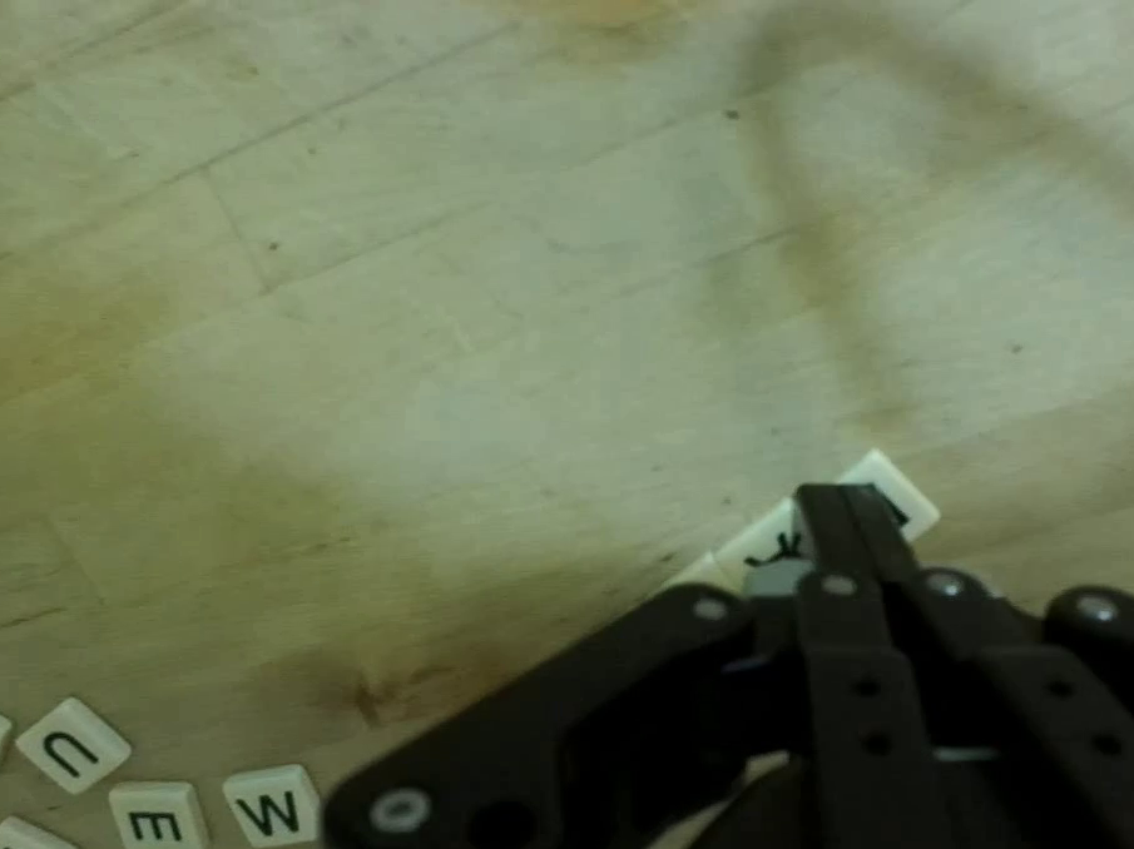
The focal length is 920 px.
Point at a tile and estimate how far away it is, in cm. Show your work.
Pixel: (156, 809)
Opposite edges: (114, 818), (203, 818)
Apparent span = 203 − 114 = 89 px
Actual span ≈ 2.1 cm
Distance = focal length × actual span ÷ apparent span = 920 × 2.1 ÷ 89 = 21.7 cm
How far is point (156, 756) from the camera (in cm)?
21.1
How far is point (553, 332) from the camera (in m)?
0.17
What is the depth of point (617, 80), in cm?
15.0
